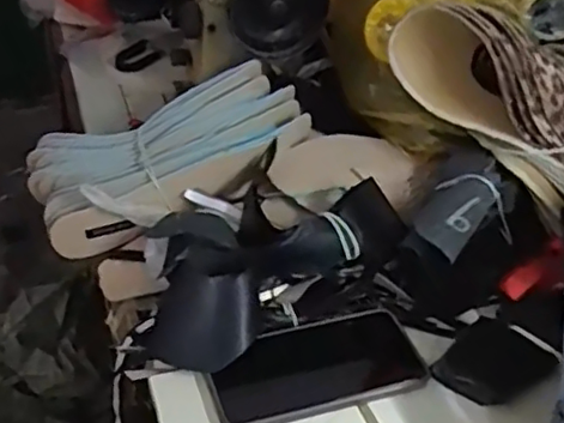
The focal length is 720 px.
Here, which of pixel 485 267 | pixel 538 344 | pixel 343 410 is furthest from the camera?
pixel 485 267

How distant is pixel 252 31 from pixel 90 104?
28.6 centimetres

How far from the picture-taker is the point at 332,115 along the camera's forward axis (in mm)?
744

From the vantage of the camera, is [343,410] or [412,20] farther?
[412,20]

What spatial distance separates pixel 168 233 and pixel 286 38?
260mm

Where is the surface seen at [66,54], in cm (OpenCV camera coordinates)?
(-29.6, -21.6, 96.8)

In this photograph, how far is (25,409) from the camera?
116.7 cm

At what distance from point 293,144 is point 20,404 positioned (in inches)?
30.09

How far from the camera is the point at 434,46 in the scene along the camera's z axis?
2.031 ft

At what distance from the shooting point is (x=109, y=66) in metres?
0.910

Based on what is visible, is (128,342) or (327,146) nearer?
(128,342)

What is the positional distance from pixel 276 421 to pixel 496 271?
24.6 centimetres

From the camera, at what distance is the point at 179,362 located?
524 mm

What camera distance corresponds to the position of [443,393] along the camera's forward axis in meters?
0.517

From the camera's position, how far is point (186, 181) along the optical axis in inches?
25.10

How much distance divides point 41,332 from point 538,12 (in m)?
0.831

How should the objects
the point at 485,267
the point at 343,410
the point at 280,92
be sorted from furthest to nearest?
1. the point at 280,92
2. the point at 485,267
3. the point at 343,410

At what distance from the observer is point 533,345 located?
1.820ft

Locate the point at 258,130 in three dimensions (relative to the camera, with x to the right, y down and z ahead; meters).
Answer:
(-0.023, -0.075, 0.664)

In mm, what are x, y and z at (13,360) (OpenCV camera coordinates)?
(-422, 234, 1092)

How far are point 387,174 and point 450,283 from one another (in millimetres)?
114

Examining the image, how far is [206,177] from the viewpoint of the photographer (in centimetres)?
64.3

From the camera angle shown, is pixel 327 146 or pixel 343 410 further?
pixel 327 146
